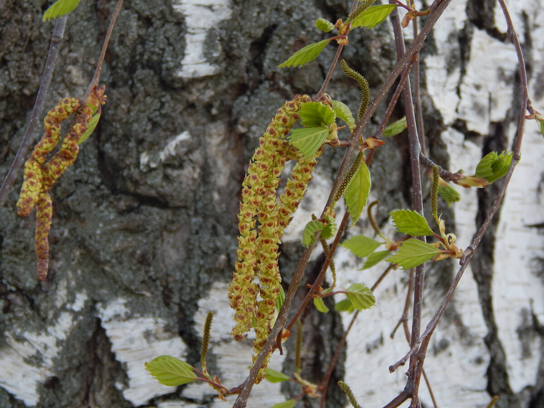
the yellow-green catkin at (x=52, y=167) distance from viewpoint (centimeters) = 15.9
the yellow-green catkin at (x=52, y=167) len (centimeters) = 5.0
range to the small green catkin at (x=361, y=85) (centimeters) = 15.0
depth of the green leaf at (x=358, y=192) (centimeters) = 16.1
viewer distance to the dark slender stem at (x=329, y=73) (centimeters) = 14.6
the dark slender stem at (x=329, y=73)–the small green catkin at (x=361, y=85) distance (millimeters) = 9
